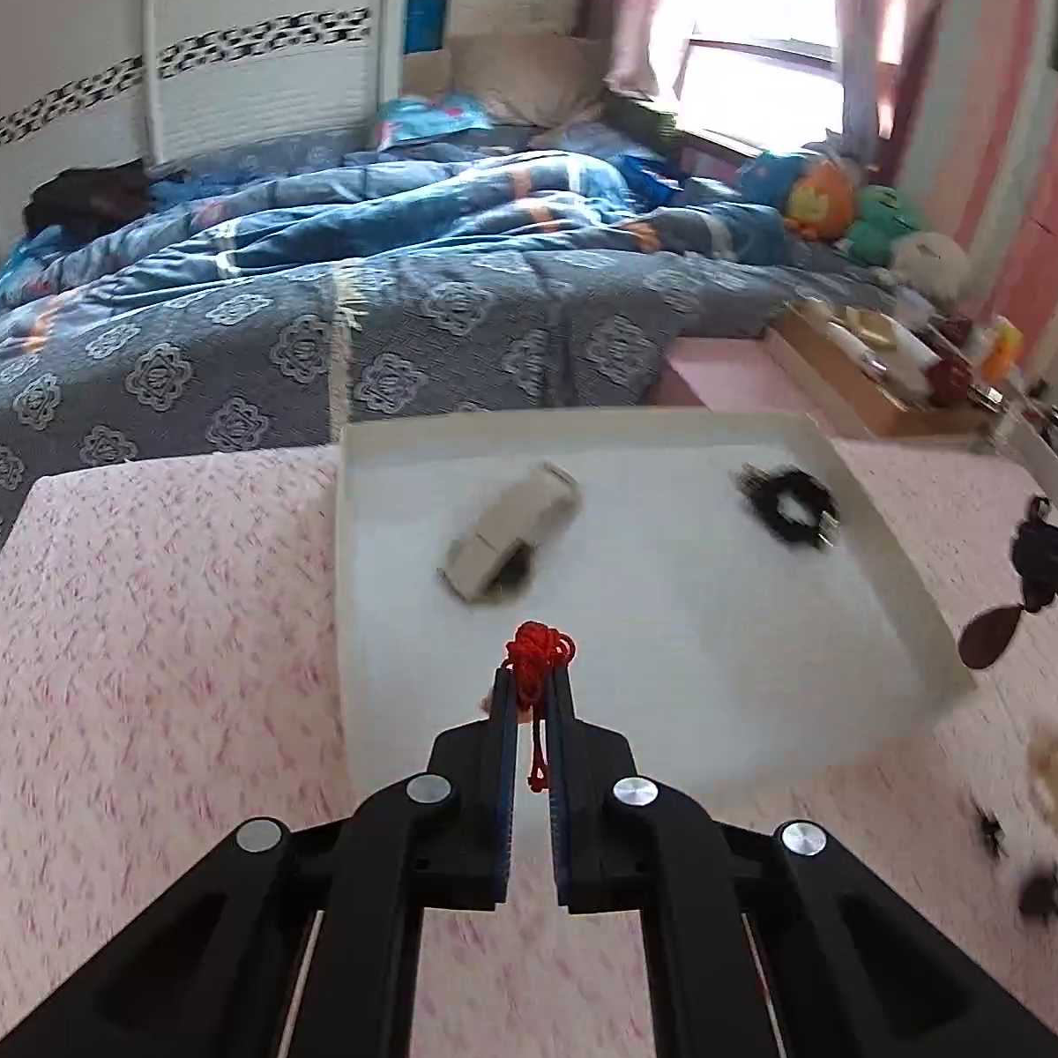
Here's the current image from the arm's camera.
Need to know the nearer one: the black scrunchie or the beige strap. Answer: That's the beige strap.
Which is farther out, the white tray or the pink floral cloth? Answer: It would be the white tray.
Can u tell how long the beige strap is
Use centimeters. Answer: Estimated 8.1 cm.
